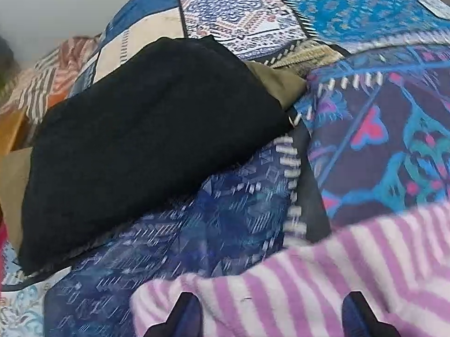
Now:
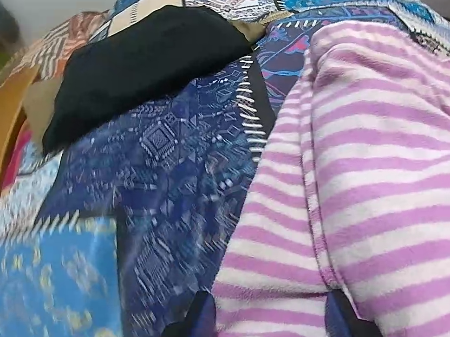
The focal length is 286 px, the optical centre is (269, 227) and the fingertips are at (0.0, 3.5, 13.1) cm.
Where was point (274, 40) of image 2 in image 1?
[331, 119]
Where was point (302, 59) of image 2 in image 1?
[381, 162]
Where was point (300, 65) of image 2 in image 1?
[377, 174]
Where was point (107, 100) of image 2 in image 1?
[84, 223]
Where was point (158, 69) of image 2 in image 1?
[149, 170]
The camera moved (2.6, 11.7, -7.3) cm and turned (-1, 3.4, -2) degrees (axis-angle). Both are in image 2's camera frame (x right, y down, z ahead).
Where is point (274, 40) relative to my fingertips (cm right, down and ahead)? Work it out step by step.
Match in image 1: (331, 119)
Lens distortion: too large to triangulate
Depth by eye ~ 24.1 cm
Right of the camera ~ 0.5 cm
Down from the camera ~ -18.7 cm
Offset = (right, down, depth) - fingertips = (0.5, -18.7, 24.1) - (0.0, 3.5, 13.1) = (0.5, -22.2, 11.0) cm
Between the fingers? no
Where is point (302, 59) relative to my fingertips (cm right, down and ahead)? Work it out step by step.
Match in image 1: (381, 162)
Lens distortion: too large to triangulate
Depth by eye ~ 23.5 cm
Right of the camera ~ 3.1 cm
Down from the camera ~ -15.9 cm
Offset = (right, down, depth) - fingertips = (3.1, -15.9, 23.5) - (0.0, 3.5, 13.1) = (3.1, -19.4, 10.4) cm
Between the fingers? no
